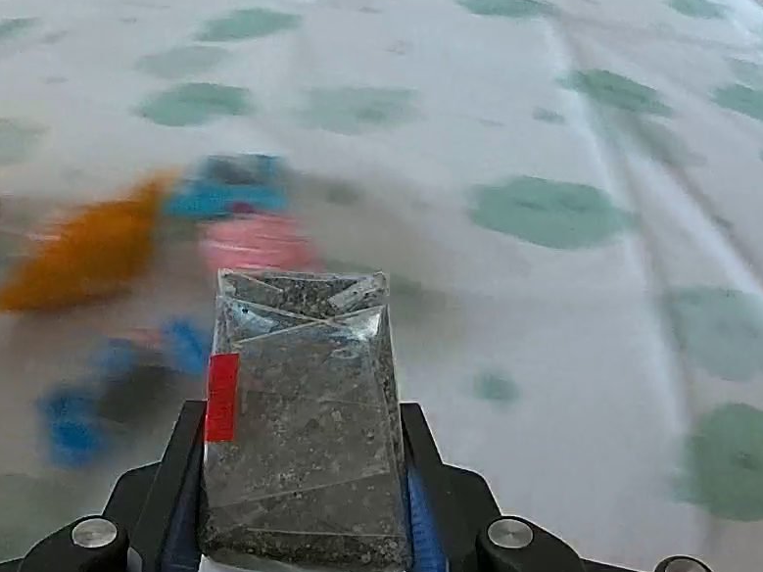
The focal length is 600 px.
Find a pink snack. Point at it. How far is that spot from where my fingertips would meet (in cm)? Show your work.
Where the fingertips would meet: at (303, 427), depth ≈ 12.9 cm
Pink snack: at (249, 241), depth ≈ 21.7 cm
Ahead = object depth − fingertip depth = 21.7 − 12.9 = 8.8 cm
Right of the fingertips ≈ -1.9 cm
Down from the fingertips ≈ -4.4 cm
Straight-line distance = √(ahead² + right² + down²) = √(8.8² + (-1.9)² + (-4.4)²) = 10.0 cm
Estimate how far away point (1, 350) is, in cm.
22.2
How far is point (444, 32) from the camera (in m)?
0.36
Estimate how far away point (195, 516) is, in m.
0.09
